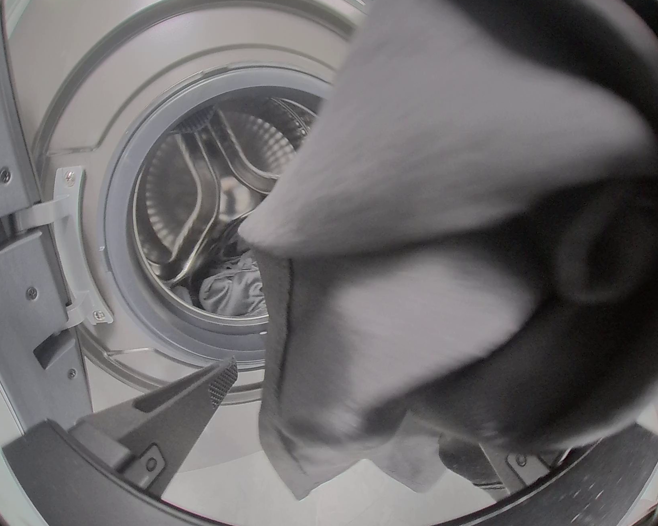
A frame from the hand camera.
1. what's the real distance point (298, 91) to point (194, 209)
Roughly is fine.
33 cm.
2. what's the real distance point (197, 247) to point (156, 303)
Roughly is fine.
28 cm.
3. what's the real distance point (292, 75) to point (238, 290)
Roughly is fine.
31 cm.
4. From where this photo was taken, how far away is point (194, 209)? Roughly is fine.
37 cm.
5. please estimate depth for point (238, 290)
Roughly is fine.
33 cm.
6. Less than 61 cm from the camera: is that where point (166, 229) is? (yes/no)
Yes.
